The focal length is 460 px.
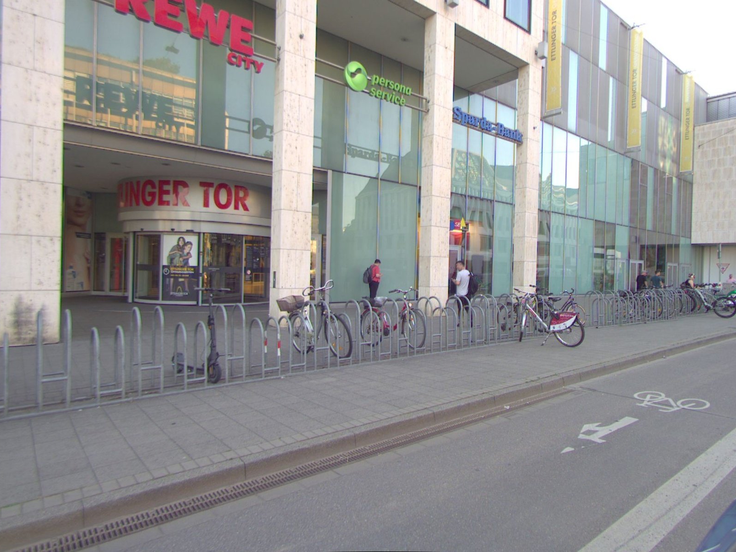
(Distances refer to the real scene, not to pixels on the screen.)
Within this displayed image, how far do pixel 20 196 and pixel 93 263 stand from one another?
42.6 feet

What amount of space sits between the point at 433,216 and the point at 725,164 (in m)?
35.9

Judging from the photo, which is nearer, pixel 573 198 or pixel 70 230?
pixel 70 230

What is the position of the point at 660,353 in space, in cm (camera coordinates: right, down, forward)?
(538, 138, 821)

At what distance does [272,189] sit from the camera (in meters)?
11.1

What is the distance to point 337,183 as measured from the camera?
15.8m

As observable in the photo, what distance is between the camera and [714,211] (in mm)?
36862

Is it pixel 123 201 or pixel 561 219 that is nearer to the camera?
pixel 123 201

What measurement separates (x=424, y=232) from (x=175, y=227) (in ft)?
26.9

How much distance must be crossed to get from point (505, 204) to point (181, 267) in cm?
1456

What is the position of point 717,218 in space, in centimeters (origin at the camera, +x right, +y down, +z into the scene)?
(2895, -455, 3669)

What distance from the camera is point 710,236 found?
37.1 metres

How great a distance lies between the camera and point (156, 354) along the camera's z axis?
7500 mm

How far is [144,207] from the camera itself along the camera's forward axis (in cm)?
1523

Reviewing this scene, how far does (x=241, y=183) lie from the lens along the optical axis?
15.7 meters

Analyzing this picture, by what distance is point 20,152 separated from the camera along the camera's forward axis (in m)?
7.94

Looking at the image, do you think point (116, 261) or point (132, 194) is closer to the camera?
point (132, 194)

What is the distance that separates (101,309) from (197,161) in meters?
4.84

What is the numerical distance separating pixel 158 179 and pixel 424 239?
8844 millimetres

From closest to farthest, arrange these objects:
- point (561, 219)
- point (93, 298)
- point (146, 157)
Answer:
point (146, 157), point (93, 298), point (561, 219)

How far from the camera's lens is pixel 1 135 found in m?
7.70

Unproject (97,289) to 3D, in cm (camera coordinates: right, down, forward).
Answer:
(-1131, 53, 1962)

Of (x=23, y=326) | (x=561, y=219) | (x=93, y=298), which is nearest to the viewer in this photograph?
(x=23, y=326)
